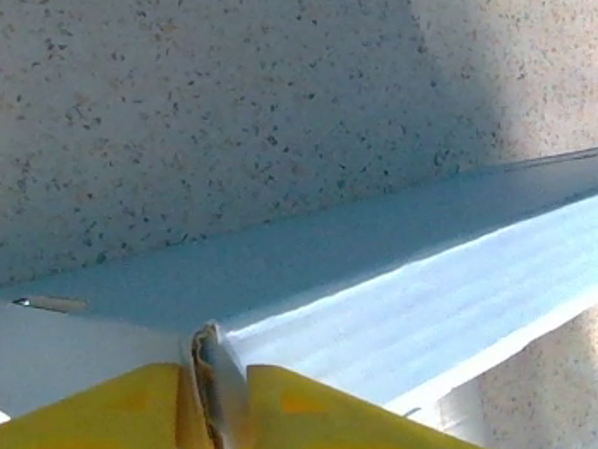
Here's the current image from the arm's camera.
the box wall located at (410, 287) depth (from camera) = 120 millimetres.
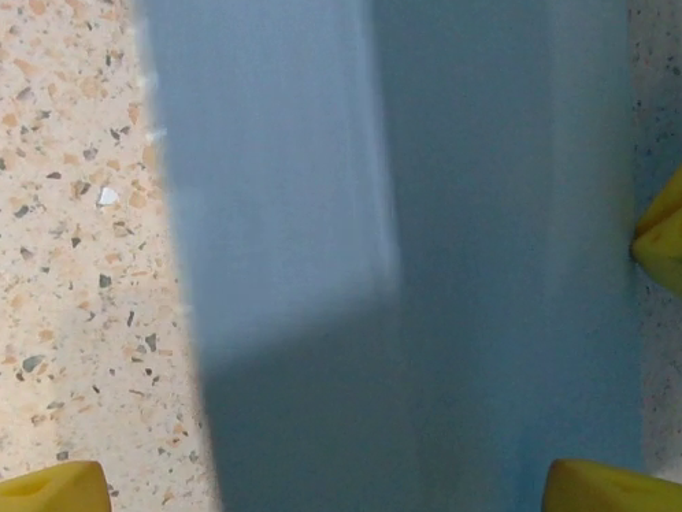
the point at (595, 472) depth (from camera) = 82 millimetres.
